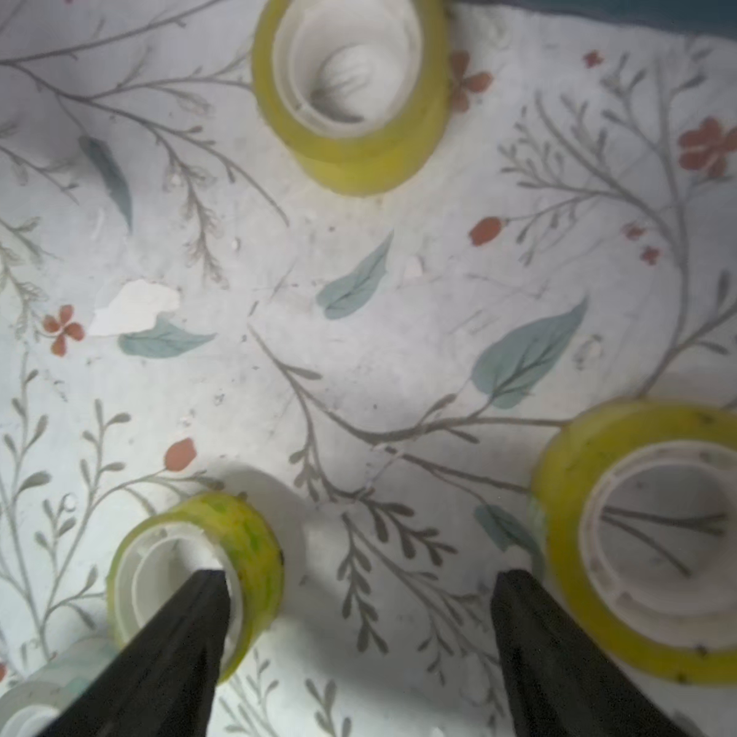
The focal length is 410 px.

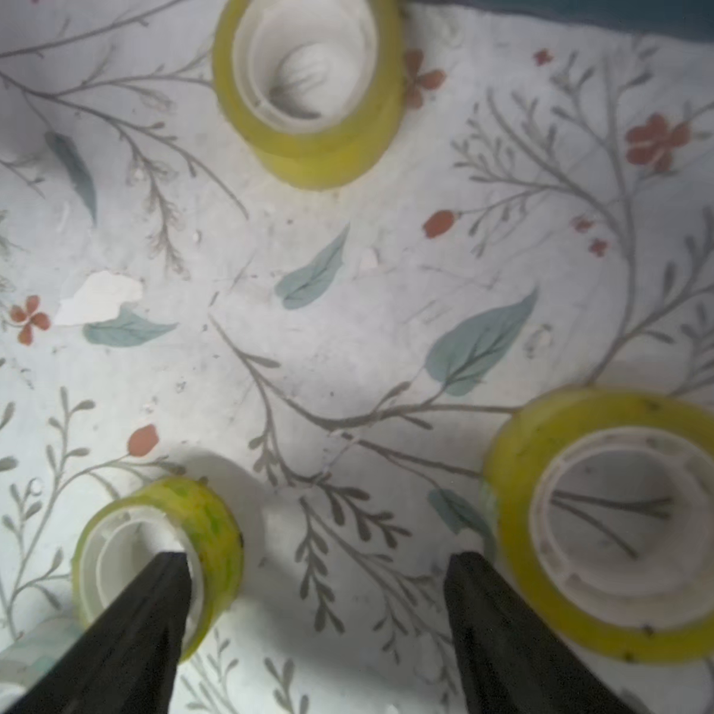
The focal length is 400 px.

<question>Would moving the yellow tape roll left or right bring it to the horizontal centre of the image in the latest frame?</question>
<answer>left</answer>
